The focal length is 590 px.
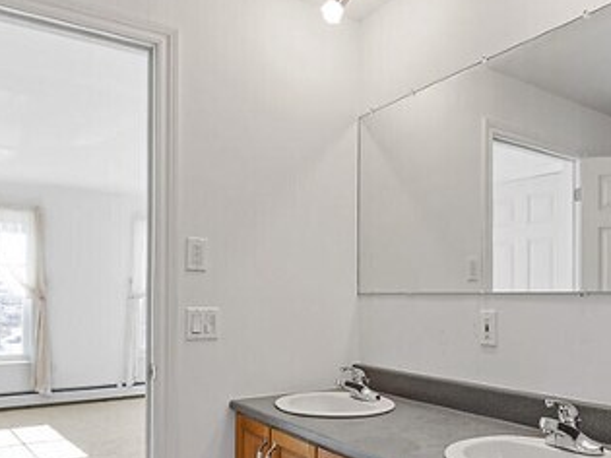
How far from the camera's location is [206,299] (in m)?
2.26

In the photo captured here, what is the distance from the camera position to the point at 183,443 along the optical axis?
85.5 inches

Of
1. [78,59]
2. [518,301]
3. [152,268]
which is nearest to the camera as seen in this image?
[518,301]

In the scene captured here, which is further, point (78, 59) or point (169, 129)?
point (78, 59)

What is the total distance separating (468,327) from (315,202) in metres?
0.88

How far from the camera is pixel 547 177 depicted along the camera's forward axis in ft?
5.67

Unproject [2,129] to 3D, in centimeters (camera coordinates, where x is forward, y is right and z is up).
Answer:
(500, -213, 69)

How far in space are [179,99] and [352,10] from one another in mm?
858

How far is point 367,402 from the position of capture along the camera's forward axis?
216 cm

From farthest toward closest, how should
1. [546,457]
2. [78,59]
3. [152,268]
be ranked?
[78,59], [152,268], [546,457]

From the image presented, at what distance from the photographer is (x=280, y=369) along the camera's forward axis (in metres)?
2.37

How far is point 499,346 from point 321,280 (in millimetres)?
891

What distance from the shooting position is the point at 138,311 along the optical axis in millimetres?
7354

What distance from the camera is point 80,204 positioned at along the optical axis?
726 centimetres

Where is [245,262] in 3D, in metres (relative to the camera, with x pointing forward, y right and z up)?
(2.36, -0.21, -0.14)

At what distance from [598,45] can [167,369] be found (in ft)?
5.70

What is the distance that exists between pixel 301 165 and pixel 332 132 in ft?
0.72

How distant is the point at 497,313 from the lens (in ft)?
6.08

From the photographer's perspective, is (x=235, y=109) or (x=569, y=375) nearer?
(x=569, y=375)

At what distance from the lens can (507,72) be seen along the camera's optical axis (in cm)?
191

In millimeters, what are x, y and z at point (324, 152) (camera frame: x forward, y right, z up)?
(2580, 97, 314)

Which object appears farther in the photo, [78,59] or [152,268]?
[78,59]

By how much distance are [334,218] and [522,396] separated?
117 cm
